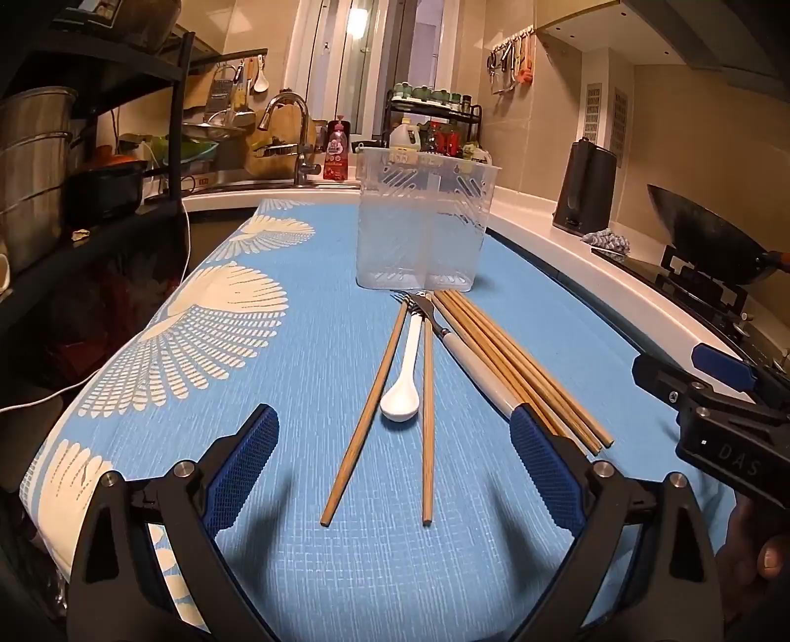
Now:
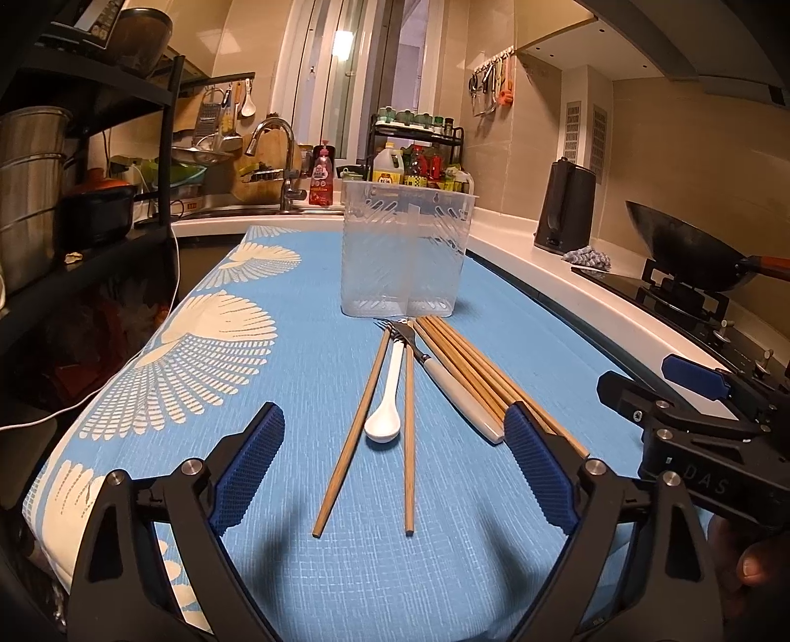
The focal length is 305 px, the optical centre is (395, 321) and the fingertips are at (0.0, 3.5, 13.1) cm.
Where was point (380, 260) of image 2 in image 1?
[396, 233]
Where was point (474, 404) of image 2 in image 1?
[495, 382]
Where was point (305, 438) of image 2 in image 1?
[316, 414]
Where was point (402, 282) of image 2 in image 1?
[419, 255]
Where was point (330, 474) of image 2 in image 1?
[342, 455]
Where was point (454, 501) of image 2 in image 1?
[476, 487]
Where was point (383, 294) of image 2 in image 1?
[399, 266]
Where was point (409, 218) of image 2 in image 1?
[427, 191]
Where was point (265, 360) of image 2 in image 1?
[275, 332]
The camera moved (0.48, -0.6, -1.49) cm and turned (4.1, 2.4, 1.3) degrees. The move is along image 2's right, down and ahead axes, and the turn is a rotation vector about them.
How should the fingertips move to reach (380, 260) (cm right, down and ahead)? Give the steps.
In image 1: (396, 233)
Lens distortion: small
Without the rotation = (396, 233) rotated by (-4.1, -2.4, -1.3) degrees = (382, 256)
Parallax in y = 256 - 260 = -4 px, too small to triangulate
Depth by eye ≈ 33.9 cm
Right of the camera = (x - centre x) * depth / focal length = (380 - 395) * 33.9 / 305 = -1.7 cm
Down from the camera = (y - centre y) * depth / focal length = (260 - 321) * 33.9 / 305 = -6.8 cm
Offset = (right, down, depth) - fingertips = (-1.7, -6.8, 33.9) - (0.0, 3.5, 13.1) = (-1.7, -10.3, 20.8) cm
Would the fingertips close on that exact spot? no
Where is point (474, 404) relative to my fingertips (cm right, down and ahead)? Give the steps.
In image 1: (495, 382)
Lens distortion: too large to triangulate
Depth by eye ≈ 21.4 cm
Right of the camera ≈ 5.8 cm
Down from the camera ≈ 6.1 cm
Offset = (right, down, depth) - fingertips = (5.8, 6.1, 21.4) - (0.0, 3.5, 13.1) = (5.8, 2.6, 8.3) cm
Would the fingertips close on that exact spot? no
